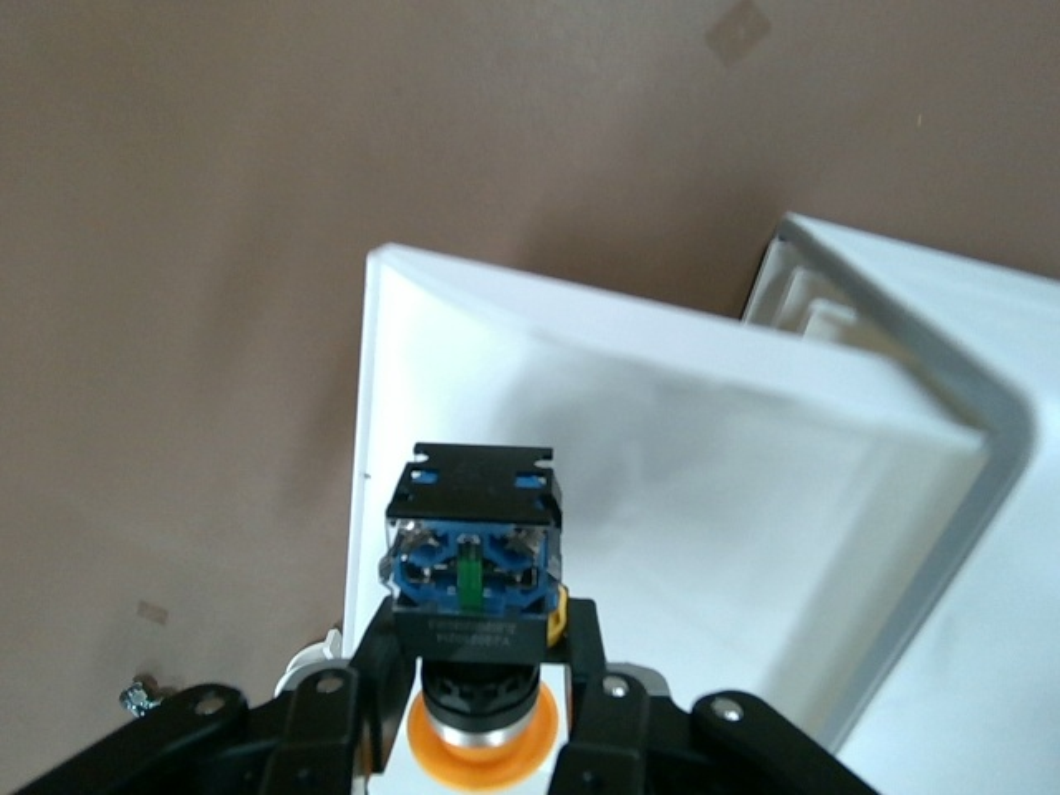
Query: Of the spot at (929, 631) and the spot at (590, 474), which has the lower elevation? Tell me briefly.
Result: It's the spot at (590, 474).
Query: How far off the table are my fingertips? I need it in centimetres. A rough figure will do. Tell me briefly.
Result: The tips are 30 cm up.
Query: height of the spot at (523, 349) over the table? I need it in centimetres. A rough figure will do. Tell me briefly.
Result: It's 22 cm up.
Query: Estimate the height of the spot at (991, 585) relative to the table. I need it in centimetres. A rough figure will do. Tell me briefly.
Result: It's 26 cm up.
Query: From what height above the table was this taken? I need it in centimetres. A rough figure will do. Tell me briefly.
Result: It's 42 cm up.
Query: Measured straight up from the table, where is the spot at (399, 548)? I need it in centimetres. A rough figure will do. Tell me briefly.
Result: Its height is 32 cm.
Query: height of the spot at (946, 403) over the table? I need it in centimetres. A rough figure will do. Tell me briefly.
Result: It's 23 cm up.
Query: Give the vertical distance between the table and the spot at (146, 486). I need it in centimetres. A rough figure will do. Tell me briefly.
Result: It's 0 cm up.
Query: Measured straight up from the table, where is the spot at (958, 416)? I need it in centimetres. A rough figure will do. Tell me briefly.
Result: Its height is 24 cm.
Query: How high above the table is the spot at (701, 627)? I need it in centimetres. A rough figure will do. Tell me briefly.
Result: It's 22 cm up.
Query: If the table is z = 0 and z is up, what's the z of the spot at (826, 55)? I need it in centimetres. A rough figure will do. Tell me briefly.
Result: It's 0 cm up.
